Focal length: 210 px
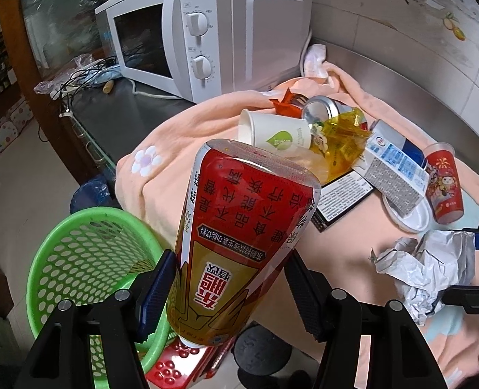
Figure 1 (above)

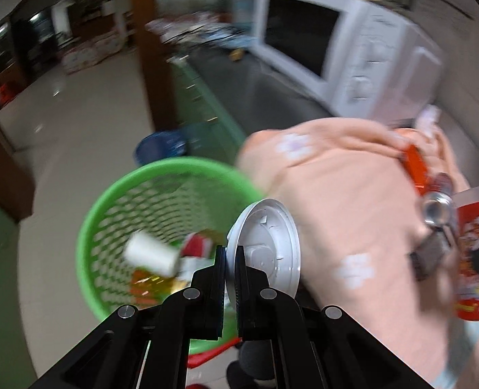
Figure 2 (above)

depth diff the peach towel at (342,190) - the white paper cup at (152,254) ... -0.053 m
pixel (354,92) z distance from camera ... 0.287 m
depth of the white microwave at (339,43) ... 0.253 m
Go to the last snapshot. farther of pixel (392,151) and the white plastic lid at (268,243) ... pixel (392,151)
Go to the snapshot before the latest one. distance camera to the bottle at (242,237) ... 0.092 m
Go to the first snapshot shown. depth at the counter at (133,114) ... 0.373 m
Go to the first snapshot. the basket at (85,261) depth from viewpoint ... 0.316 m
